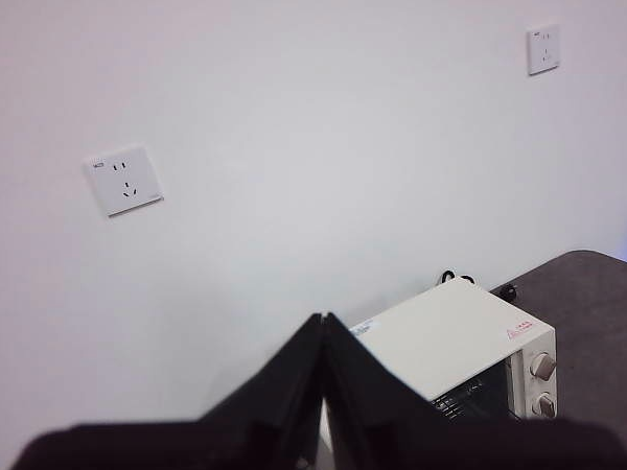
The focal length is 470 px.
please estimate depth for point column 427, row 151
950 mm

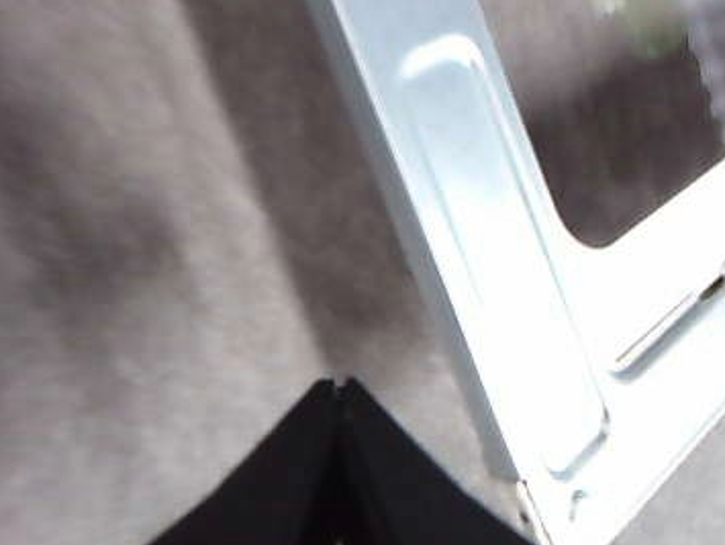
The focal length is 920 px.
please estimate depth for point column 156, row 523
161 mm

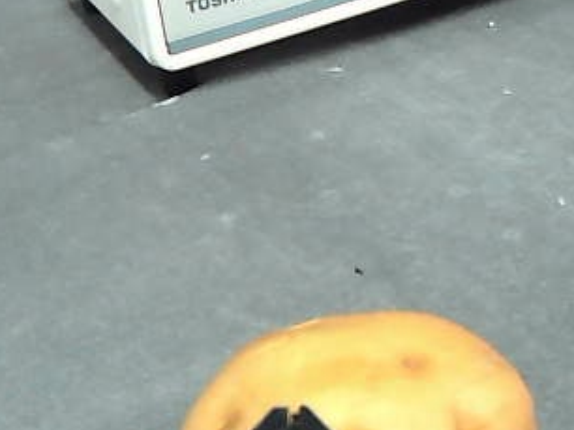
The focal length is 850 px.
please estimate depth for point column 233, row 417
196 mm

